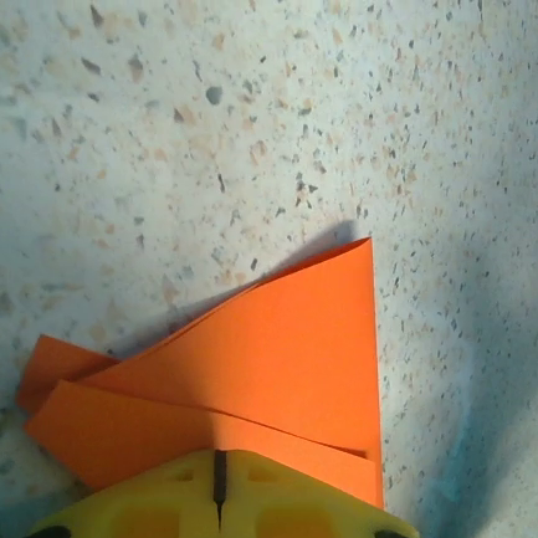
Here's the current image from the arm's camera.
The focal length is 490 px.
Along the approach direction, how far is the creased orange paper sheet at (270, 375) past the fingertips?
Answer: 1.5cm
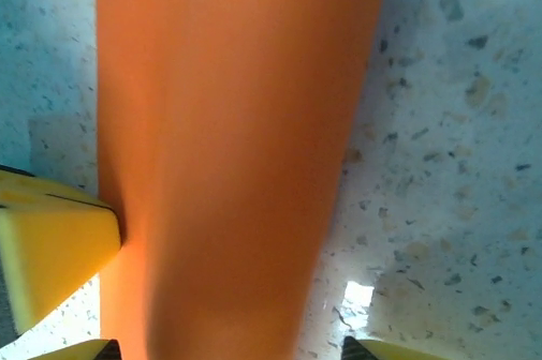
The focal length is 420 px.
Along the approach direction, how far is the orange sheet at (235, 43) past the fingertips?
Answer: 1.3cm
